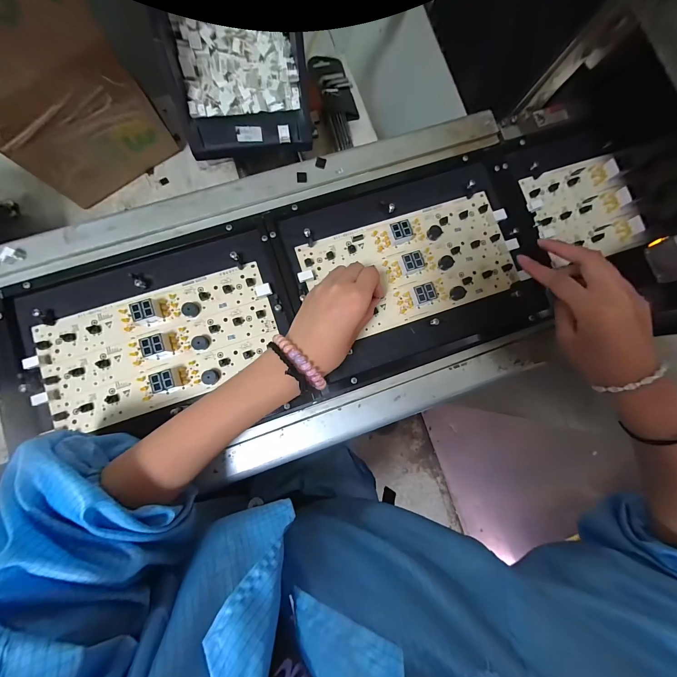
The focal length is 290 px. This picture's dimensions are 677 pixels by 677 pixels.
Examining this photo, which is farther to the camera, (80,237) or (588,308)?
(80,237)

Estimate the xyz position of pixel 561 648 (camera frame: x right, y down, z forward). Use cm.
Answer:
(15.2, 21.2, 19.5)

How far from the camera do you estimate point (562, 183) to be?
0.382 m

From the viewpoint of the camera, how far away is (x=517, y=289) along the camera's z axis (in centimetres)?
35.1

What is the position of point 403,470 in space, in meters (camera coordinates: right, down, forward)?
(0.244, 0.498, 1.080)

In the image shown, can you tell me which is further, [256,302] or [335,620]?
[256,302]

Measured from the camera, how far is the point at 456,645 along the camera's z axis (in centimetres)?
18.4

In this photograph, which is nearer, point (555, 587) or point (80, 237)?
point (555, 587)

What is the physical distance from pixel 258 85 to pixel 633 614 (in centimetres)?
63.4

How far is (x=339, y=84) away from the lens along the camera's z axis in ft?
1.606

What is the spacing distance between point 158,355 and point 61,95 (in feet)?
1.021

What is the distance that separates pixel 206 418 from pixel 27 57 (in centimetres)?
39.6

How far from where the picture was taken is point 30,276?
0.322 meters

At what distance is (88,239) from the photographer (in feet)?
1.088

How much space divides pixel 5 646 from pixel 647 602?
1.407 feet

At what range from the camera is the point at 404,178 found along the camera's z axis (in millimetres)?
371

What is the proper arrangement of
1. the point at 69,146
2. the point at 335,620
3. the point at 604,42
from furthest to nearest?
the point at 69,146 > the point at 604,42 > the point at 335,620

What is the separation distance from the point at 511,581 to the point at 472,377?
0.184 metres

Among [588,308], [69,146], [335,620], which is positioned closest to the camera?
[335,620]

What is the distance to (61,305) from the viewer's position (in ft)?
1.082

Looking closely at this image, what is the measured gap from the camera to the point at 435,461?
3.550 ft

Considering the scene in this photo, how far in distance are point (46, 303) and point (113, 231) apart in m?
0.112

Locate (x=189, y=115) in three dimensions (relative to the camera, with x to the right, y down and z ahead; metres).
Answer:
(-0.175, -0.262, 0.336)
